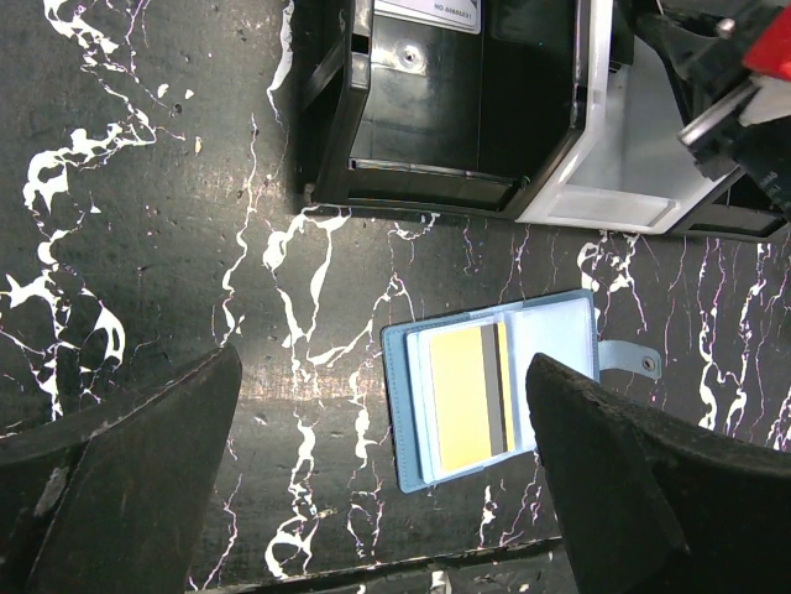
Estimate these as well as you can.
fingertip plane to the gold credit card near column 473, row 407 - 61 mm
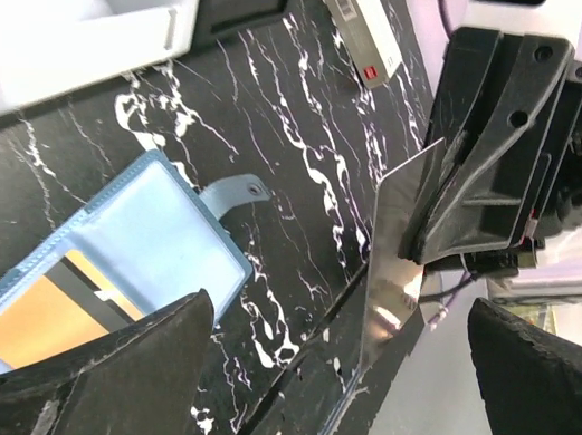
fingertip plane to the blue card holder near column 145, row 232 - 77 mm
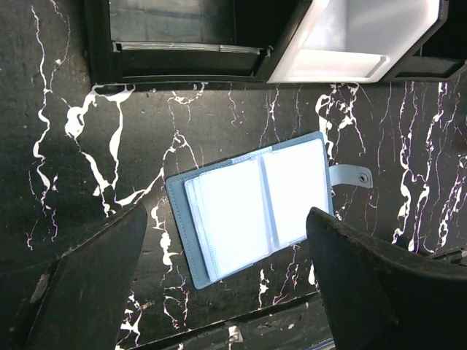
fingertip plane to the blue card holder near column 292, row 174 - 91 mm
